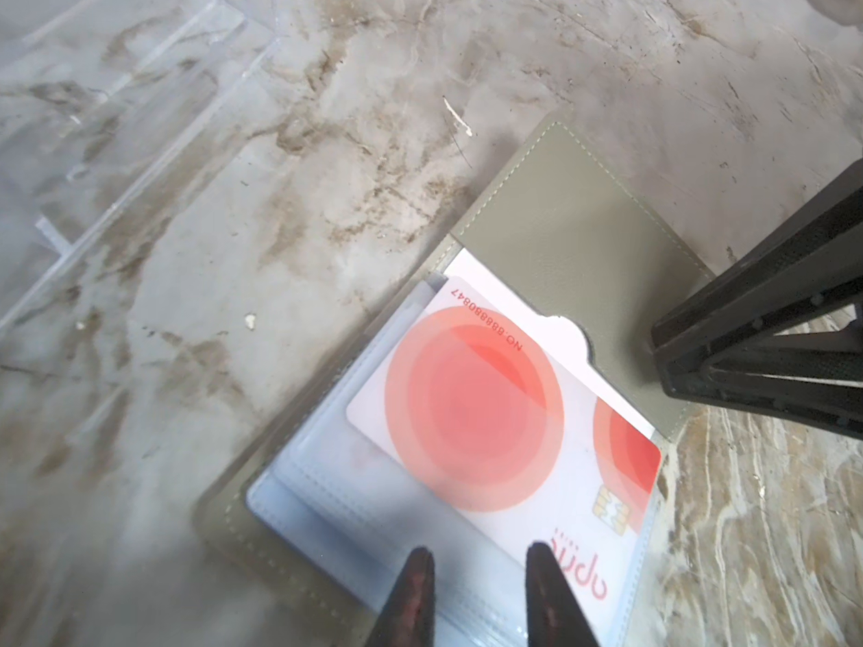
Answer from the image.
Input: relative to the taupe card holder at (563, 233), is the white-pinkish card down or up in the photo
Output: down
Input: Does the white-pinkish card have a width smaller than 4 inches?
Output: yes
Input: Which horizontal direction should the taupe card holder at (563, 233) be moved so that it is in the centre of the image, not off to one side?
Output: left
